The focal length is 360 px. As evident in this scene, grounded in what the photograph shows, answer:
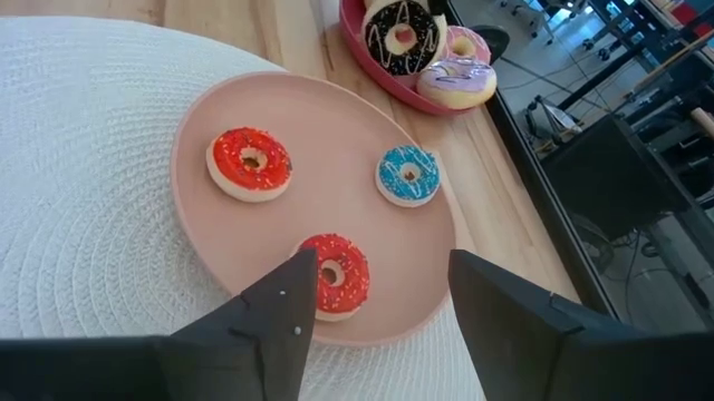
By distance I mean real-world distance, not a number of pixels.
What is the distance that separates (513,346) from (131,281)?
0.539ft

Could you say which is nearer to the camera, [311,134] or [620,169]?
[311,134]

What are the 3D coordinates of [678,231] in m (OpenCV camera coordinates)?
(1.873, 0.155, 2.079)

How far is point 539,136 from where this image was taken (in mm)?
2624

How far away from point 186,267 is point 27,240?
0.212 ft

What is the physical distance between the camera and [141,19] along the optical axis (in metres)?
0.25

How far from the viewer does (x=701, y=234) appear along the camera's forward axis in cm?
182.1

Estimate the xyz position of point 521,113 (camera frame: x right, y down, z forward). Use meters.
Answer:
(1.282, -0.704, 2.783)

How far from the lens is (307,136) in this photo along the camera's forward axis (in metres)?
0.27

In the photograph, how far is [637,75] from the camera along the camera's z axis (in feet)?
9.44

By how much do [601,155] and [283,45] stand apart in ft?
6.50

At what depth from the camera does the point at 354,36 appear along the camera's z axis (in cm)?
35.3

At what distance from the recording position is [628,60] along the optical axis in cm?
282.7

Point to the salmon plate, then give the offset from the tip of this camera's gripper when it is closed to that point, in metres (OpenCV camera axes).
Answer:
(202, 134), offset (-0.098, -0.059, 0.097)

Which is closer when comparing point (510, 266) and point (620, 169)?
point (510, 266)

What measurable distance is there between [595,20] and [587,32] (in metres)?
0.12

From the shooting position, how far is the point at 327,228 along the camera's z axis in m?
0.23

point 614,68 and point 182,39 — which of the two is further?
point 614,68
